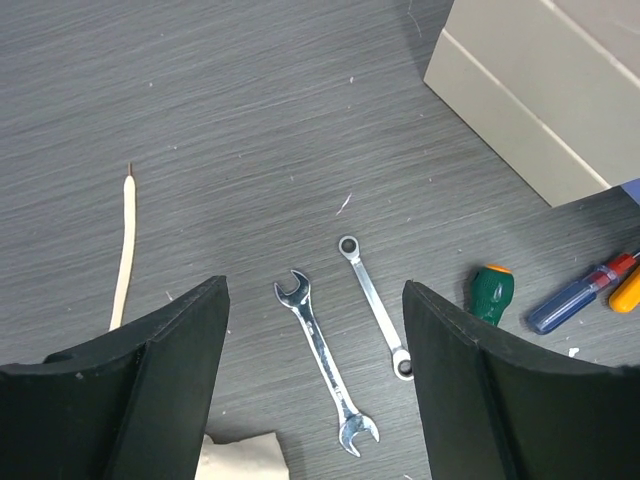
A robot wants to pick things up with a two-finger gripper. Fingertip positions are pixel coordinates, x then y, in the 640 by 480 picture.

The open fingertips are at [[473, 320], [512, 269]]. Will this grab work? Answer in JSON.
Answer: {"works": true}

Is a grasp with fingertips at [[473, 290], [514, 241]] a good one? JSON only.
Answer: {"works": false, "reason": "finger_hits_object"}

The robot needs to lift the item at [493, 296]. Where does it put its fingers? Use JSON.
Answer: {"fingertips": [[485, 328], [487, 254]]}

